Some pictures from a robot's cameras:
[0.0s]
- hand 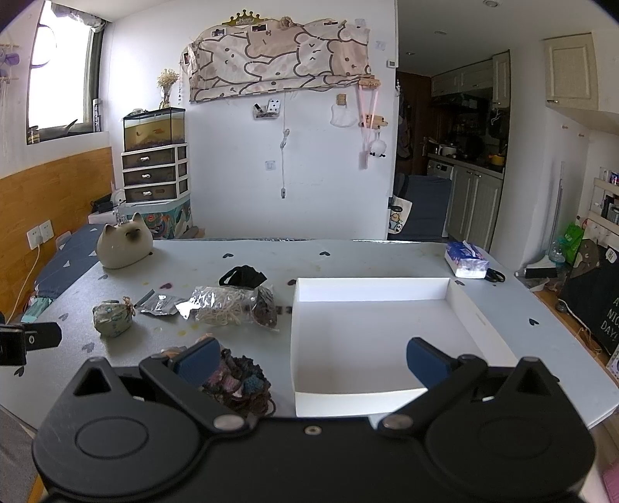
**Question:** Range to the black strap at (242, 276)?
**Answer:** 20.4 inches

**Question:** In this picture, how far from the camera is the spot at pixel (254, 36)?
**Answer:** 44.4 inches

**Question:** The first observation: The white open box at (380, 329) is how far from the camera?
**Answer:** 19.0 inches

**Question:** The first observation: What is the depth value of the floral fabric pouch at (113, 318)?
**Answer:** 16.1 inches

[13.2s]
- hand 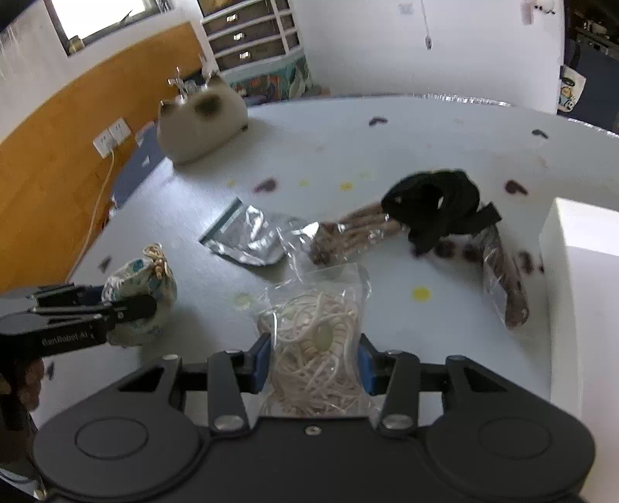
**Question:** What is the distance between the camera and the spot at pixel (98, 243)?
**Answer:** 15.4 inches

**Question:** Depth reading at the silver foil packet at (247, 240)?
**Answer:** 11.2 inches

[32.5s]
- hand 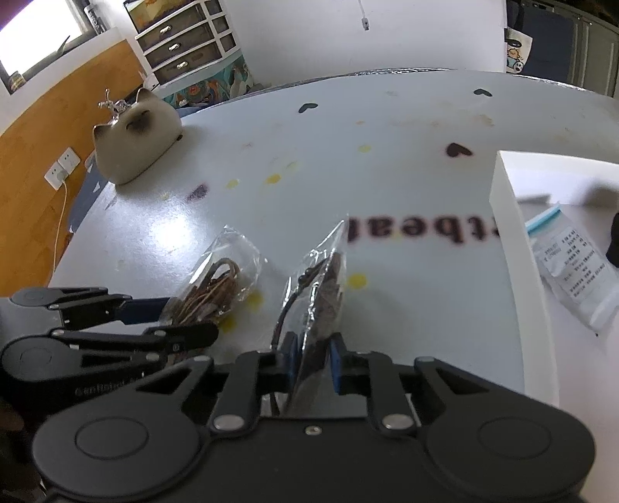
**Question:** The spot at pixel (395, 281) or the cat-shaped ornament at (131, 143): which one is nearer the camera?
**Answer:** the spot at pixel (395, 281)

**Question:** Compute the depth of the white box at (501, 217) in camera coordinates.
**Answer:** 6.7 inches

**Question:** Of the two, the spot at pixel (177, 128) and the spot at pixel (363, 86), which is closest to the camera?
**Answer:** the spot at pixel (363, 86)

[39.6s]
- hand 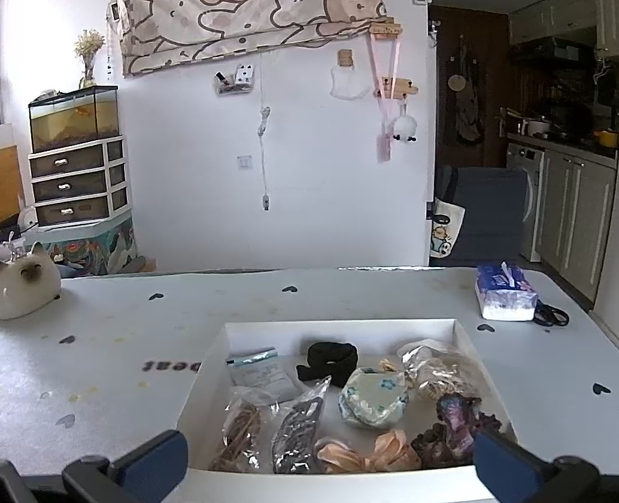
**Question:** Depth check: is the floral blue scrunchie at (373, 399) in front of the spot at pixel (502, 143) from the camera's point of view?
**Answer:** yes

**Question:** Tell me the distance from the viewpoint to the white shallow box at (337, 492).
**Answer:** 13.1 inches

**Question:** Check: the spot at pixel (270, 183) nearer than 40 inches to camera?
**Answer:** no

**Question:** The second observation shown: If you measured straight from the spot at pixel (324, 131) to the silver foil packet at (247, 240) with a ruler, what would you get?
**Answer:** 8.9 inches

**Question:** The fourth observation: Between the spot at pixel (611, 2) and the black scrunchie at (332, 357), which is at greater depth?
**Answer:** the spot at pixel (611, 2)

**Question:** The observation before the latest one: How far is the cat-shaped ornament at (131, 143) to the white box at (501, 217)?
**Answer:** 19.8 inches

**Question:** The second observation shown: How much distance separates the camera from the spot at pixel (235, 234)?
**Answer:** 11.5 inches

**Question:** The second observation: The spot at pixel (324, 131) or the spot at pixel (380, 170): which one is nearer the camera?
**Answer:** the spot at pixel (380, 170)

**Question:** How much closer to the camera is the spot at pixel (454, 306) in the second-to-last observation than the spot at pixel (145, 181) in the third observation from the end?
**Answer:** 11.9 inches

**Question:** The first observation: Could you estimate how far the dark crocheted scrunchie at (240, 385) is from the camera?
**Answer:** 12.4 inches

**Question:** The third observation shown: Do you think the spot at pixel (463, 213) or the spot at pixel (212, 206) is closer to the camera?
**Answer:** the spot at pixel (463, 213)

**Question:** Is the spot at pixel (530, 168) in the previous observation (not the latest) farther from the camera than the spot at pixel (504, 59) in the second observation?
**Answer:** no

